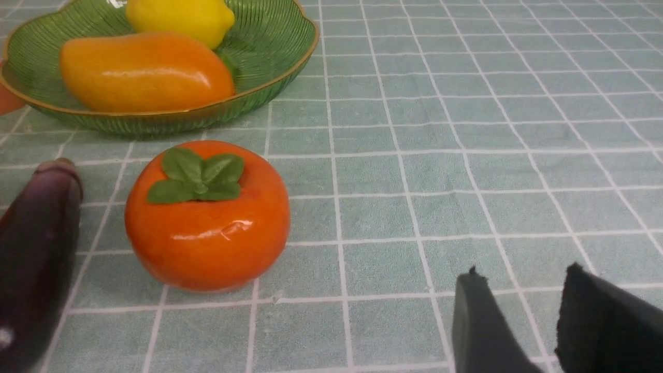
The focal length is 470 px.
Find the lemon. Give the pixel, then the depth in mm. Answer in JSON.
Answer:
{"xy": [181, 18], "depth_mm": 408}

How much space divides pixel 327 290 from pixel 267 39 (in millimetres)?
290

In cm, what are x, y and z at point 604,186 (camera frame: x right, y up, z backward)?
(18.3, 0.6, -32.8)

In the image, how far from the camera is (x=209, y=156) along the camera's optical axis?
0.827ft

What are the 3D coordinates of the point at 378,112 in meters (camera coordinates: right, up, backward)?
(0.031, 0.068, -0.385)

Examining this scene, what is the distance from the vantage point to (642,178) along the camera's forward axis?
0.335m

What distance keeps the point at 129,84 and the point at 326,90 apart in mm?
157

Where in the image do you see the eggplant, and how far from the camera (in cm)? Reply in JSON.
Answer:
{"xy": [37, 248], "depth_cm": 23.5}

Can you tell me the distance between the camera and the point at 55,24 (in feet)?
1.378

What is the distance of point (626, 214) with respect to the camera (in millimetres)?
310

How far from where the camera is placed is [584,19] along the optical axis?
1.689ft

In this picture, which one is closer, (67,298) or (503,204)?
(67,298)

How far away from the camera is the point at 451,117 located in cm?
38.1

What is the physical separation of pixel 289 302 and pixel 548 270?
152mm

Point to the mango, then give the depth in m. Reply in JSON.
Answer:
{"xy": [144, 72], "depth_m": 0.324}

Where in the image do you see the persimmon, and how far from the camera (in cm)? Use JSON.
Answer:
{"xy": [206, 217], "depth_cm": 21.9}

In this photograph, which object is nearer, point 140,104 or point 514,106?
point 140,104

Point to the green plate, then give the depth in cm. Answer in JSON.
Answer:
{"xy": [259, 95], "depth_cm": 34.1}

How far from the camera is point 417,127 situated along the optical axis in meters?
0.371

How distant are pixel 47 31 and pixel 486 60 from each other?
397mm

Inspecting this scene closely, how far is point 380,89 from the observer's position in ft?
1.343

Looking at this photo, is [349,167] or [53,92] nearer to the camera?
[349,167]
